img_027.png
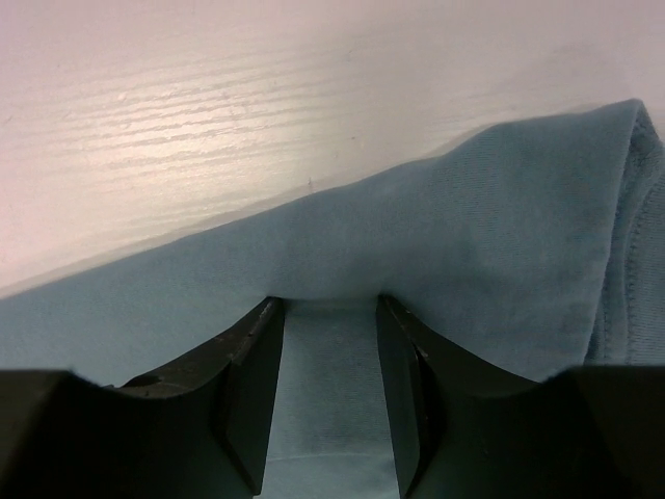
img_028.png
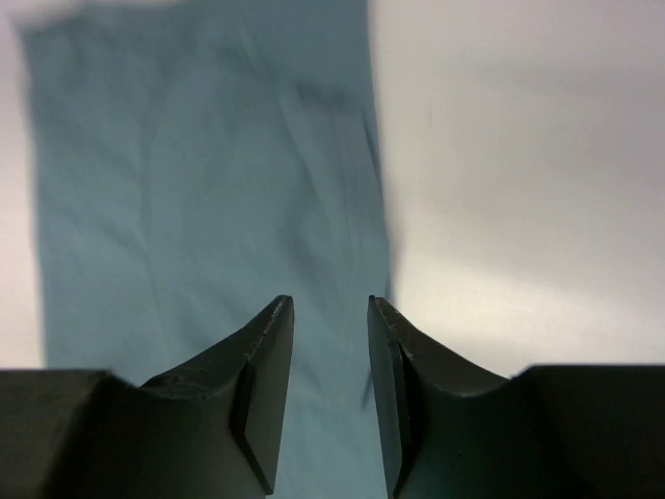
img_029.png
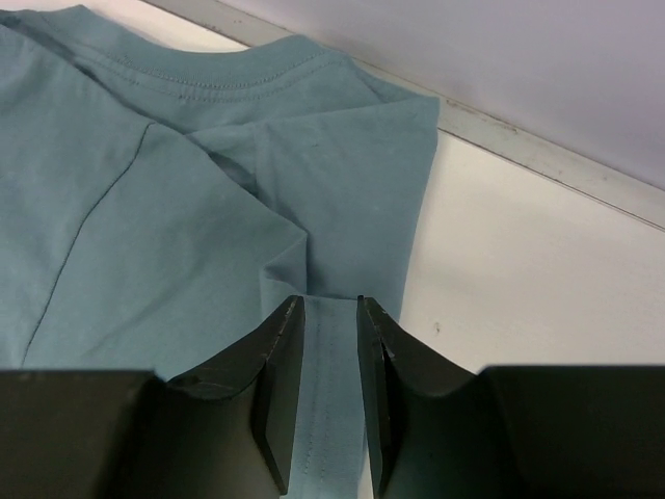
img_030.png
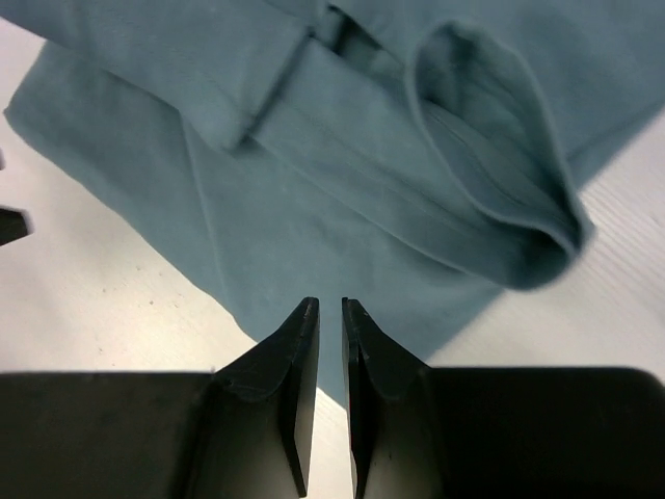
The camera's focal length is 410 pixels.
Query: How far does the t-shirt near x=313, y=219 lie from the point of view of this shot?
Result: 8.8 inches
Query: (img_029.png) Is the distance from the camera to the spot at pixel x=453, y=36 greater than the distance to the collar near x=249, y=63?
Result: no
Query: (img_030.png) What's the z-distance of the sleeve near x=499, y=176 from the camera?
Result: 6.6 inches
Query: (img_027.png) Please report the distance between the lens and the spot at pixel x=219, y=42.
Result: 5.6 inches
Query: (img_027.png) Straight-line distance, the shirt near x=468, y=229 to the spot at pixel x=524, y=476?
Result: 4.2 inches
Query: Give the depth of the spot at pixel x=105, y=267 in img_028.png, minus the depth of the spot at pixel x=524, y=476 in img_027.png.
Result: 10.0 inches
